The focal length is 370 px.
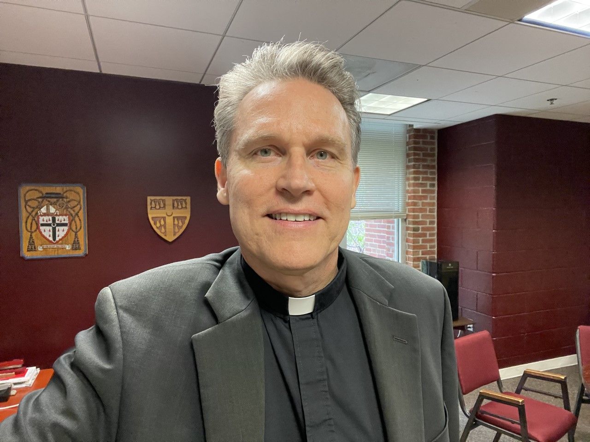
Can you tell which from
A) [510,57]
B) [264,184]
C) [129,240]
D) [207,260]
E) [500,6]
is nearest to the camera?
[264,184]

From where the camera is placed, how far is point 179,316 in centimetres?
87

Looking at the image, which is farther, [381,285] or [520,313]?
[520,313]

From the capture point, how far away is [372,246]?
525 centimetres

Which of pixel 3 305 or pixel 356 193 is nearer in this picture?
pixel 3 305

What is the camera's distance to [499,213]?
13.6ft

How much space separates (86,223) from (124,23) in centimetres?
151

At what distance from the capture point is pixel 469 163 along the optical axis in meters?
4.46

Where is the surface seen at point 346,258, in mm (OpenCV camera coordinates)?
(158, 114, 1149)

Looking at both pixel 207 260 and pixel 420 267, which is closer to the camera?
pixel 207 260

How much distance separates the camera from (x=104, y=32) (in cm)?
214

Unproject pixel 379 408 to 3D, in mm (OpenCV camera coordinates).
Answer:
(217, 484, 966)

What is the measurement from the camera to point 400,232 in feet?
16.4

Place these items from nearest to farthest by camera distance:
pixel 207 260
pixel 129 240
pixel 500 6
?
pixel 207 260
pixel 500 6
pixel 129 240

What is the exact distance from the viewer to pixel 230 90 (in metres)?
0.96

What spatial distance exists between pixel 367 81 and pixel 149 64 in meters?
1.65

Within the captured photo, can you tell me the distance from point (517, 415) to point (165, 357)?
268cm

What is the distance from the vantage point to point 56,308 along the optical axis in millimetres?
2801

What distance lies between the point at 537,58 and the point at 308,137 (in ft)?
8.11

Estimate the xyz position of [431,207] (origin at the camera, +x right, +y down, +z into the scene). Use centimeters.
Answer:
(182, -18, 500)

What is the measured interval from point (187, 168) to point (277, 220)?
2473 mm

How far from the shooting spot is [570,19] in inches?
82.0

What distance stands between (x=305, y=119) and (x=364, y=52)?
183 cm
